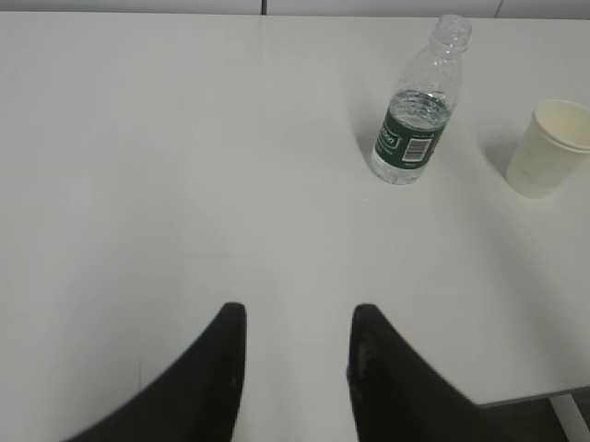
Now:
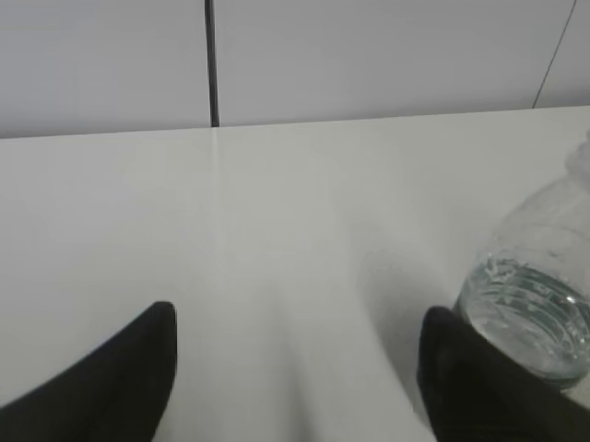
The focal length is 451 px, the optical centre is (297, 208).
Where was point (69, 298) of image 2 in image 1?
[328, 120]
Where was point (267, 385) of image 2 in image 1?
[423, 178]
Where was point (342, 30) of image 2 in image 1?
out of view
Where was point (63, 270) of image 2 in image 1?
[324, 107]
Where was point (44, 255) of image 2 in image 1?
[315, 98]
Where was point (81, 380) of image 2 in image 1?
on the gripper
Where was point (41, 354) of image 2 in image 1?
[319, 140]
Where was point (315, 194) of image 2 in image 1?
[472, 92]
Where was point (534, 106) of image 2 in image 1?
out of view
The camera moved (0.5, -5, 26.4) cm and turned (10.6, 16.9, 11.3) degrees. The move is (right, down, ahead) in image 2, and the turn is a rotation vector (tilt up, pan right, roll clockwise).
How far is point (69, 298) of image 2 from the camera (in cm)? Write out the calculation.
Match in image 1: (328, 120)
Lens distortion: small
With the camera's turn undone = (328, 120) rotated by (-10.6, -16.9, -11.3) degrees = (184, 212)
Disparity in x = 184 - 69 = 115 px
Pixels from centre = 184 - 297 = -113 px
Depth = (focal length * move right - pixels from centre * move ahead) / disparity = (451 * 0.5 - (-113) * 26.4) / 115 = (225.5 - (-2983.2)) / 115 = 3208.7 / 115 = 27.9 cm
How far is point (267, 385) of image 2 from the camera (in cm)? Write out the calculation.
Match in image 1: (423, 178)
Lens distortion: small
With the camera's turn undone = (423, 178) rotated by (-10.6, -16.9, -11.3) degrees = (288, 251)
Disparity in y = 251 - 385 = -134 px
Pixels from centre = 251 - 208 = 43 px
Depth = (focal length * move down - pixels from centre * move ahead) / disparity = (451 * (-5) - 43 * 26.4) / (-134) = (-2255 - 1135.2) / (-134) = -3390.2 / (-134) = 25.3 cm
